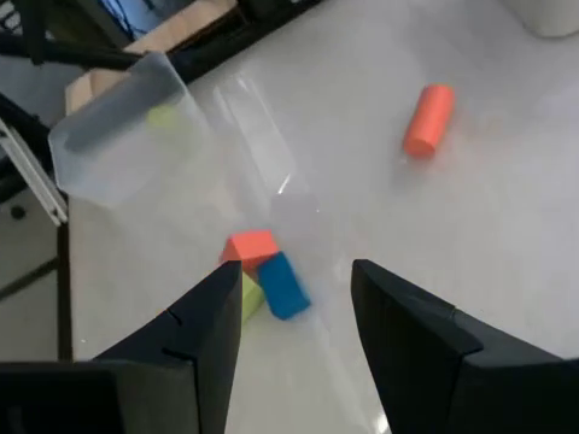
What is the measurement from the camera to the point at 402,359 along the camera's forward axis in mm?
79

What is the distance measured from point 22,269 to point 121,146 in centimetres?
172.8

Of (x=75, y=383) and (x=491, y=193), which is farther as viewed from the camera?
(x=491, y=193)

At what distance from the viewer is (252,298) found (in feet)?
1.126

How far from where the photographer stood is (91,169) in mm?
487

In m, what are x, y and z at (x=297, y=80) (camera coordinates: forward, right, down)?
(0.473, 0.009, -0.165)

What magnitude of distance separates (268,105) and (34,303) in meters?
1.707

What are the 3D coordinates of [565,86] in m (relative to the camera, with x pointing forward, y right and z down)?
(0.349, 0.238, -0.113)

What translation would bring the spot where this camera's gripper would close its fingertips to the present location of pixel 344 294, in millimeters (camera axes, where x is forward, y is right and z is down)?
(226, 41, 48)

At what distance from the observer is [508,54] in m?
0.384

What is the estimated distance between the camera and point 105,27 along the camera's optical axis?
4.901 ft

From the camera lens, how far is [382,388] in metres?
0.089

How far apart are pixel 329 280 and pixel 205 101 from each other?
308 mm

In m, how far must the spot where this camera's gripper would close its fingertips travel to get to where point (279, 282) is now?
0.243

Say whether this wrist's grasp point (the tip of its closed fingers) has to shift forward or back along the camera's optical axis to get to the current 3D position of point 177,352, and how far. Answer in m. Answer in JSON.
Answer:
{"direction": "back", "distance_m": 0.051}

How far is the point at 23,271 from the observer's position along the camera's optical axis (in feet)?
5.890

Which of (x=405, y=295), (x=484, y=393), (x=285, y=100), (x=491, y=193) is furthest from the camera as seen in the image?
(x=285, y=100)

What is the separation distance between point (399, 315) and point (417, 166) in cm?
30.8

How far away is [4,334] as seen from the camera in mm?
1653

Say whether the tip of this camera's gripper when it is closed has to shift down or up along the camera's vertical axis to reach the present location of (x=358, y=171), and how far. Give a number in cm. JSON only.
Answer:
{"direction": "up", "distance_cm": 6.2}

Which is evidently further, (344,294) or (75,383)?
(344,294)

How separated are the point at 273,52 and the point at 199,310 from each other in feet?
1.632

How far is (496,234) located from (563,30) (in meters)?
0.204

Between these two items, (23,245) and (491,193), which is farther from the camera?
(23,245)

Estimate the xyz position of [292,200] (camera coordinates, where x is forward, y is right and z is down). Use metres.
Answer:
(0.397, 0.002, -0.017)

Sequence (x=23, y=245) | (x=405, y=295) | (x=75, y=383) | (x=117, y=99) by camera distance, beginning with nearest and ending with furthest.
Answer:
(x=75, y=383) → (x=405, y=295) → (x=117, y=99) → (x=23, y=245)

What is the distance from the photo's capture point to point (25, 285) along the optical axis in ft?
5.723
